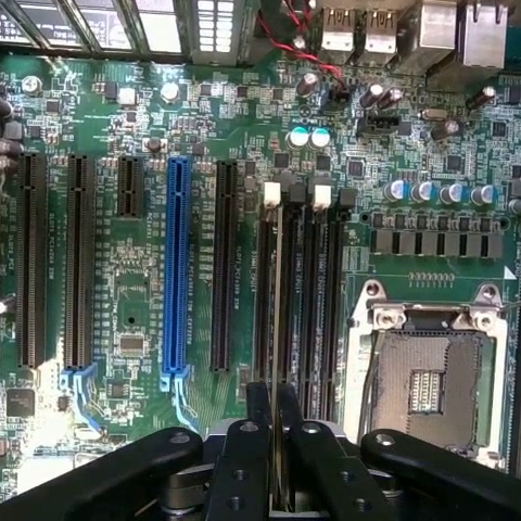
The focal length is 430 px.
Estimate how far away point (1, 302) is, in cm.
17.3
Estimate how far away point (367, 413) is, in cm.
19.5
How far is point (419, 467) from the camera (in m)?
0.09
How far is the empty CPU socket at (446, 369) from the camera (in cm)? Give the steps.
Actual span ≈ 7.2 cm
Edge pixels: (355, 357), (503, 378)
Apparent span = √((503 − 355)² + (378 − 357)²) = 149 px
Depth = focal length × actual span ÷ apparent span = 430 × 7.2 ÷ 149 = 20.8 cm
